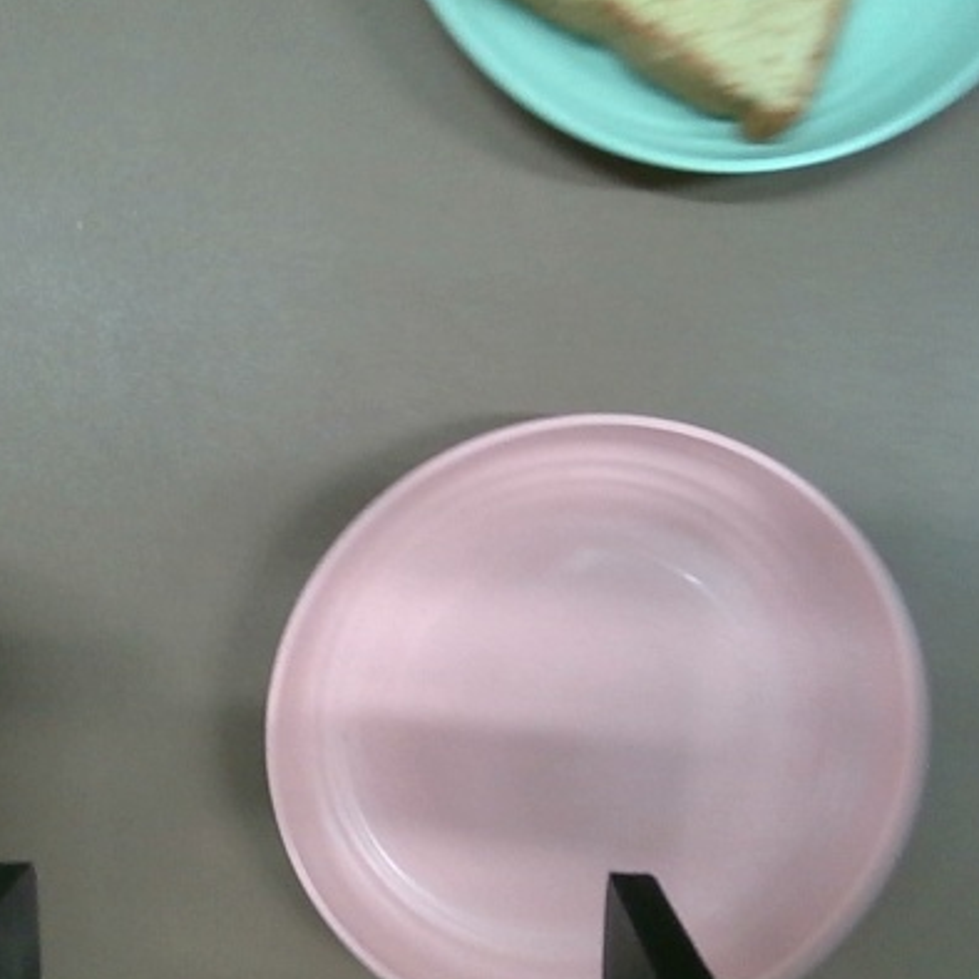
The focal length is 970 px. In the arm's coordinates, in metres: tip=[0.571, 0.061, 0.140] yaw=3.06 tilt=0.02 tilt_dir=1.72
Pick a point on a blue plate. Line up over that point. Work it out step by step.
Blue plate: pixel (935, 21)
Going straight down, the gripper lands at: (348, 704)
Offset right in the image ≈ 0.172 m
Offset up in the image ≈ 0.200 m
Image right, in the arm's axes = (cos(yaw), sin(yaw)) = (cos(3.06), sin(3.06)) = (-0.997, 0.082)
Image up, in the arm's axes = (-sin(yaw), cos(yaw)) = (-0.082, -0.997)
Move = offset right * image right + offset up * image up = 0.172 * (-0.997, 0.082) + 0.200 * (-0.082, -0.997) = (-0.188, -0.185) m
Target = tip + move = (0.571, 0.061) + (-0.188, -0.185) = (0.383, -0.124) m
Distance to move = sqrt((-0.188)^2 + (-0.185)^2) = 0.264 m
Already lined up (within 0.02 m)? 0.264 >= 0.02, so no
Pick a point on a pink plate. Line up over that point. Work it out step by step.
Pink plate: pixel (600, 649)
Going straight down, the gripper lands at: (348, 704)
Offset right in the image ≈ 0.082 m
Offset up in the image ≈ 0.016 m
Image right, in the arm's axes = (cos(yaw), sin(yaw)) = (cos(3.06), sin(3.06)) = (-0.997, 0.082)
Image up, in the arm's axes = (-sin(yaw), cos(yaw)) = (-0.082, -0.997)
Move = offset right * image right + offset up * image up = 0.082 * (-0.997, 0.082) + 0.016 * (-0.082, -0.997) = (-0.083, -0.009) m
Target = tip + move = (0.571, 0.061) + (-0.083, -0.009) = (0.488, 0.052) m
Distance to move = sqrt((-0.083)^2 + (-0.009)^2) = 0.083 m
Already lined up (within 0.02 m)? 0.083 >= 0.02, so no
